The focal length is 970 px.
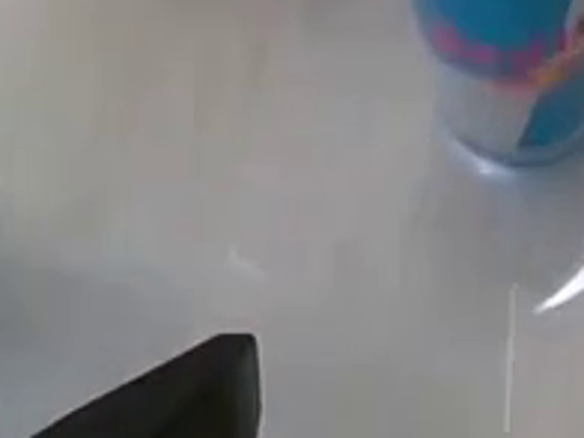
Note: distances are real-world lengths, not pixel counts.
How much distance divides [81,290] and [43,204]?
0.117ft

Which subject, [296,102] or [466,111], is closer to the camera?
[466,111]

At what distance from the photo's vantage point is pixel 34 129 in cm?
35.7

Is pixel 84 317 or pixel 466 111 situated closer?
pixel 466 111

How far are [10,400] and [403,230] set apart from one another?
0.14 metres

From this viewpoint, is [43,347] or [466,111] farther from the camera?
[43,347]

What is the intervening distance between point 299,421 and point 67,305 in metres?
0.09

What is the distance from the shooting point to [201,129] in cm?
34.0

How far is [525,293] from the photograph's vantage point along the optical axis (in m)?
0.29

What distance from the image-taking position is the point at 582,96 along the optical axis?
0.859 feet

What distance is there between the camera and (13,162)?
35.5cm

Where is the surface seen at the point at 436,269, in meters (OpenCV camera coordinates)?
(0.046, 0.016, 0.302)

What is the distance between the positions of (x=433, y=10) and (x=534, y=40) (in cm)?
2.5

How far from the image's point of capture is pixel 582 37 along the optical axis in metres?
0.23

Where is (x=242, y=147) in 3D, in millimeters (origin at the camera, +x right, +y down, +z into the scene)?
(-15, -24, 334)

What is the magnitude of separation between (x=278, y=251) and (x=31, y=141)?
0.333 feet

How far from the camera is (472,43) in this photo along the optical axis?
9.01 inches

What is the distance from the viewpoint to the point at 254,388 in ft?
0.35

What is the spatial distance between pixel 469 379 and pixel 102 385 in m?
0.12

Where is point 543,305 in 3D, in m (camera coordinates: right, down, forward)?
(0.078, 0.027, 0.289)

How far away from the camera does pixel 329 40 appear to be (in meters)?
0.34
